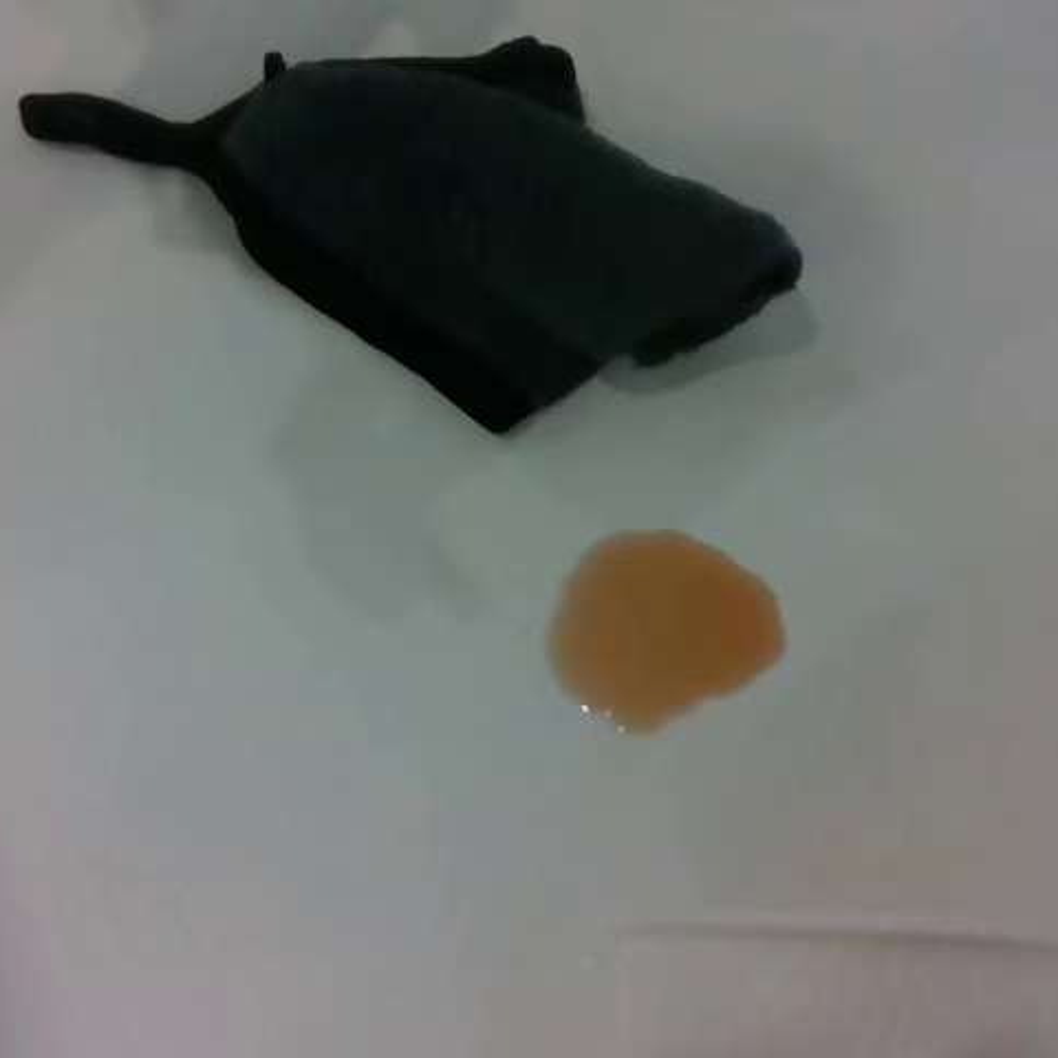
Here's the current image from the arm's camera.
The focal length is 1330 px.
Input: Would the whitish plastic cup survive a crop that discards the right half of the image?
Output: no
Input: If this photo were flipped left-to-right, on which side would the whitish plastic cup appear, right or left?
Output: left
